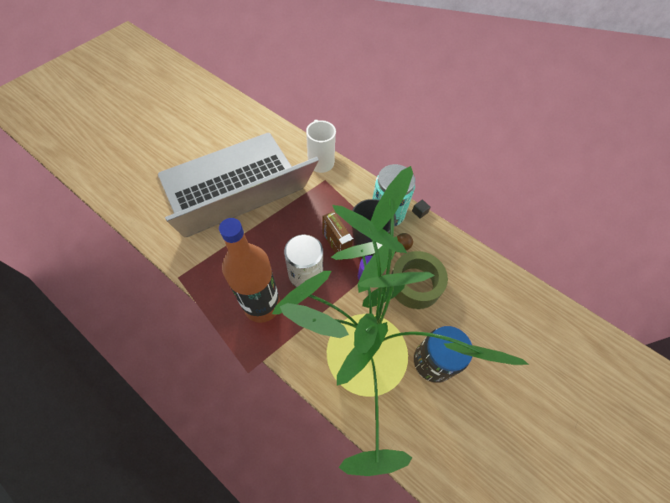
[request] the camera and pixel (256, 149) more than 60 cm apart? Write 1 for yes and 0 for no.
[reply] 1
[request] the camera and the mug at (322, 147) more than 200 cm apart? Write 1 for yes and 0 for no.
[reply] 0
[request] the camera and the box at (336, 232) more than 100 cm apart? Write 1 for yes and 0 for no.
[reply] 0
